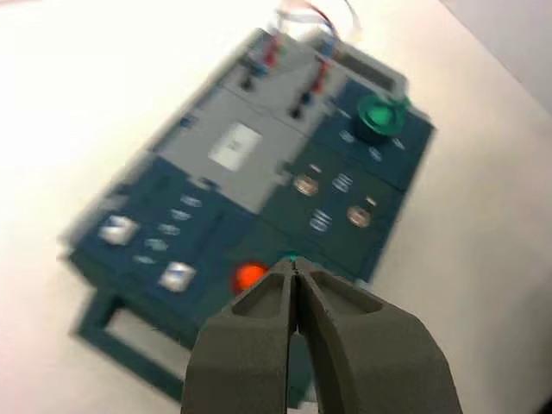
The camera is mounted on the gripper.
Find the depth of the spot at pixel (x=83, y=388). A rough figure will do.
=> around 0.29 m
I need the actual distance from the spot at pixel (x=83, y=388) to the spot at pixel (x=36, y=90), not the on-screen one. A rough figure will do.
=> around 0.31 m
Give me the range from the camera to the spot at pixel (x=162, y=285). A rough figure will do.
=> around 0.27 m
Is the spot at pixel (x=162, y=52) further away from the camera than the spot at pixel (x=36, y=90)?
=> yes
Could you tell me how far apart the spot at pixel (x=162, y=285) and the spot at pixel (x=448, y=22) really are? A rough figure will do.
=> around 0.63 m
